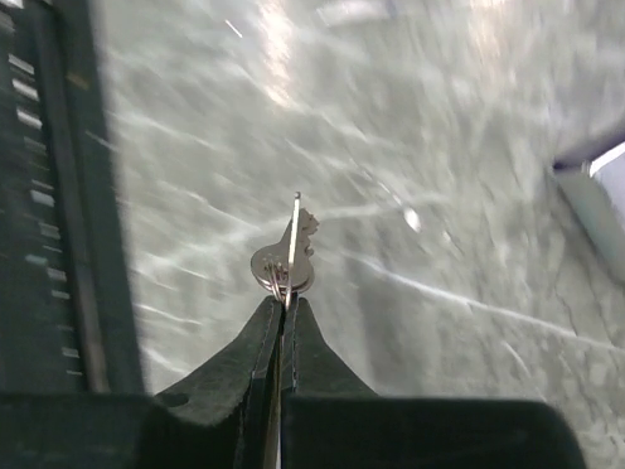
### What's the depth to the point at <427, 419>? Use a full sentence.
The depth of the point at <427, 419> is 3.3 cm.

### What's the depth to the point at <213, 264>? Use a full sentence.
The depth of the point at <213, 264> is 22.8 cm.

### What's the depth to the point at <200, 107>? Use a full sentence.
The depth of the point at <200, 107> is 21.9 cm.

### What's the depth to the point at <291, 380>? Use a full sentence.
The depth of the point at <291, 380> is 8.4 cm.

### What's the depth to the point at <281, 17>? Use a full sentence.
The depth of the point at <281, 17> is 20.6 cm.

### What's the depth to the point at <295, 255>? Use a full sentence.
The depth of the point at <295, 255> is 15.1 cm.

